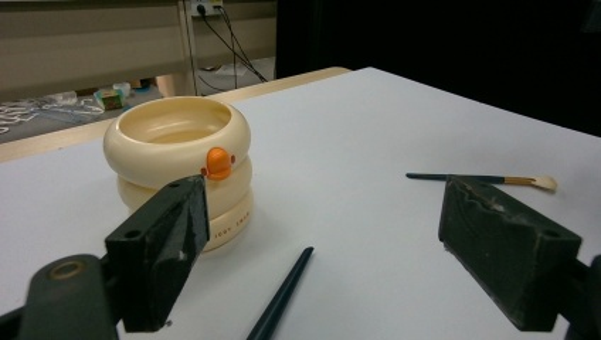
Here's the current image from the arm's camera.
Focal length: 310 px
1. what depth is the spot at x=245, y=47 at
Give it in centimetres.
The spot at x=245, y=47 is at a depth of 177.9 centimetres.
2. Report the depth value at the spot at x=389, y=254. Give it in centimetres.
From where the picture was taken, the spot at x=389, y=254 is about 25.5 centimetres away.
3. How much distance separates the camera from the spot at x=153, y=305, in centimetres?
The distance from the camera to the spot at x=153, y=305 is 6.3 centimetres.
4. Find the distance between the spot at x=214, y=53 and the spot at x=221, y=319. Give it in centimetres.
Between the spot at x=214, y=53 and the spot at x=221, y=319, the distance is 172.1 centimetres.
